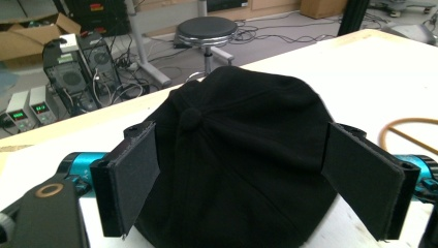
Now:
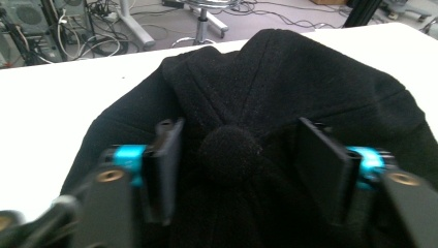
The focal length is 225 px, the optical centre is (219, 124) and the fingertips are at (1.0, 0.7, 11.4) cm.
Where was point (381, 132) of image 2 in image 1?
[286, 103]
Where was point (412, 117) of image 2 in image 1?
[307, 96]
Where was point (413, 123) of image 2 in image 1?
[308, 99]
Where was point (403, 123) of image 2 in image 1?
[300, 99]
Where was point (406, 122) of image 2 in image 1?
[303, 99]
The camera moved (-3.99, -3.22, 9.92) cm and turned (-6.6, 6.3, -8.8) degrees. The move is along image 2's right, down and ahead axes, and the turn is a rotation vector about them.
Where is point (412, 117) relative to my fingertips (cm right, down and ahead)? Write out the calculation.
Same point in image 1: (307, 96)
Lens distortion: small
Without the rotation = (307, 96) rotated by (6.6, -6.3, 8.8) degrees = (286, 83)
Disparity in x = 286 - 412 = -126 px
Pixels from centre = 286 - 219 = 67 px
Depth = (focal length * move right - pixels from centre * move ahead) / disparity = (225 * (-3.99) - 67 * 9.92) / (-126) = (-897.75 - 664.64) / (-126) = -1562.39 / (-126) = 12.4 cm
Right of the camera ~ 10.8 cm
Down from the camera ~ -0.4 cm
From the fingertips = (right, down, depth) - fingertips = (10.8, -0.4, 12.4) - (1.0, 0.7, 11.4) = (9.8, -1.1, 1.0) cm
Between the fingers? no
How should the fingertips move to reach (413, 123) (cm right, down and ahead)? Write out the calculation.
Same point in image 1: (308, 99)
Lens distortion: small
Without the rotation = (308, 99) rotated by (6.6, -6.3, 8.8) degrees = (286, 86)
Disparity in x = 286 - 413 = -127 px
Pixels from centre = 286 - 219 = 67 px
Depth = (focal length * move right - pixels from centre * move ahead) / disparity = (225 * (-3.99) - 67 * 9.92) / (-127) = (-897.75 - 664.64) / (-127) = -1562.39 / (-127) = 12.3 cm
Right of the camera ~ 10.8 cm
Down from the camera ~ 0.0 cm
From the fingertips = (right, down, depth) - fingertips = (10.8, 0.0, 12.3) - (1.0, 0.7, 11.4) = (9.8, -0.7, 0.9) cm
Between the fingers? no
